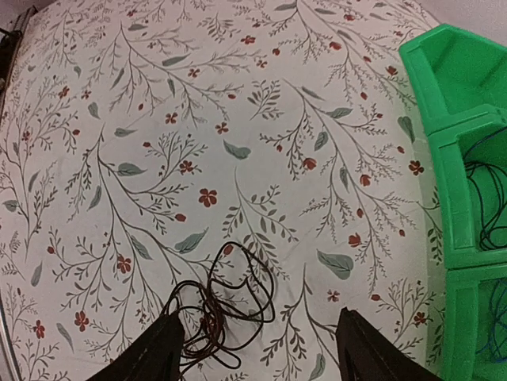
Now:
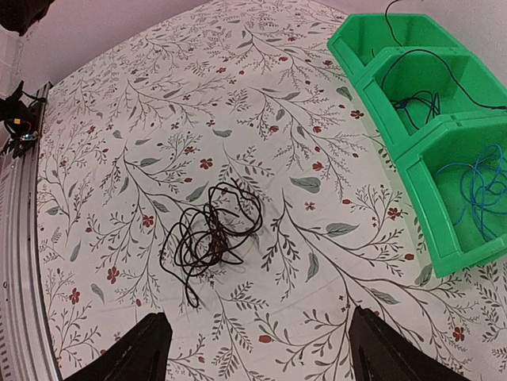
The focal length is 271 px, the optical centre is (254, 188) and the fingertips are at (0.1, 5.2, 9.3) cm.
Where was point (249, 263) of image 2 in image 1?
[247, 354]
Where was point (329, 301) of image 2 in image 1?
out of view
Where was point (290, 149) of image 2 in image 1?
[325, 205]
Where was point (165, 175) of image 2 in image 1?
[149, 199]
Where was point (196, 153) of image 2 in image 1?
[196, 176]
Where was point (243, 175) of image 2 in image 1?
[257, 230]
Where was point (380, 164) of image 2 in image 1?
[425, 252]
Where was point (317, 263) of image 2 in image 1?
[323, 365]
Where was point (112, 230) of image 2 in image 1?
[78, 262]
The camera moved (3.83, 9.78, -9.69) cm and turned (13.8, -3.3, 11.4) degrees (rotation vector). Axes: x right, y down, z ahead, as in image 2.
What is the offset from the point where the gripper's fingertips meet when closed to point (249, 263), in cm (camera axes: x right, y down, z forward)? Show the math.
Same point in image 1: (247, 354)
Lens distortion: too large to triangulate
Depth ~ 24.6 cm
Right of the camera ~ -0.5 cm
Down from the camera ~ 7.0 cm
Offset = (right, down, depth) - fingertips = (-0.5, 7.0, 24.6) - (0.1, 5.2, 9.3) = (-0.6, 1.8, 15.3) cm
If I closed now, would that point be between the fingertips? no
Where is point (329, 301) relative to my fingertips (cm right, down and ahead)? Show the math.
Same point in image 1: out of view, so can't triangulate
Depth ~ 21.6 cm
Right of the camera ~ 6.5 cm
Down from the camera ~ 9.8 cm
Offset = (right, down, depth) - fingertips = (6.5, 9.8, 21.6) - (0.1, 5.2, 9.3) = (6.4, 4.6, 12.3) cm
If I closed now, would that point be between the fingertips? no
